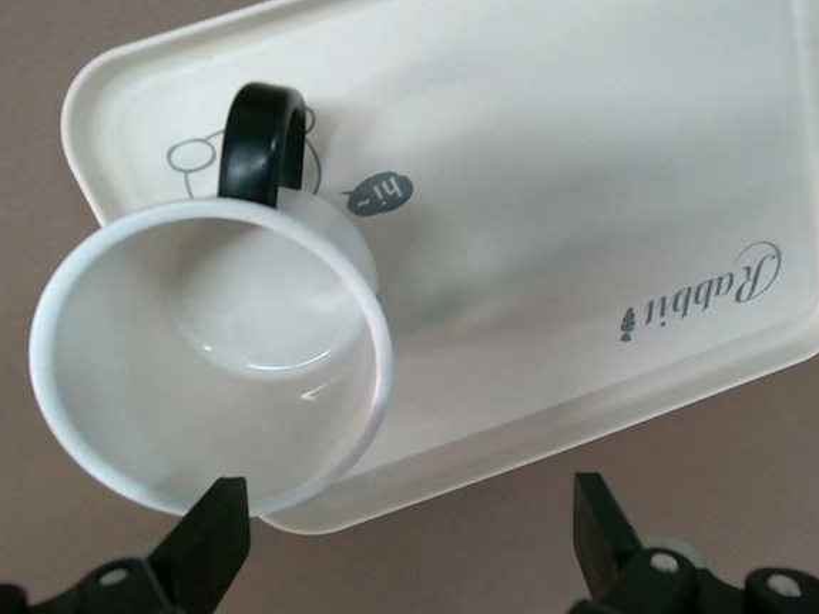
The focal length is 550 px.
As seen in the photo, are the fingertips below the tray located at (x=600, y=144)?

yes

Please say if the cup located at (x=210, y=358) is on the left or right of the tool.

left

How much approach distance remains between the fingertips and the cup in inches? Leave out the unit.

2.8

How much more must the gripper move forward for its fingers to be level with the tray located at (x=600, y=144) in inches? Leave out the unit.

3.3

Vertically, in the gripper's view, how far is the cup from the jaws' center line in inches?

0.9 up

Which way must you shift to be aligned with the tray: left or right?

right

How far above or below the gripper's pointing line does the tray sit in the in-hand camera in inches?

4.5 up

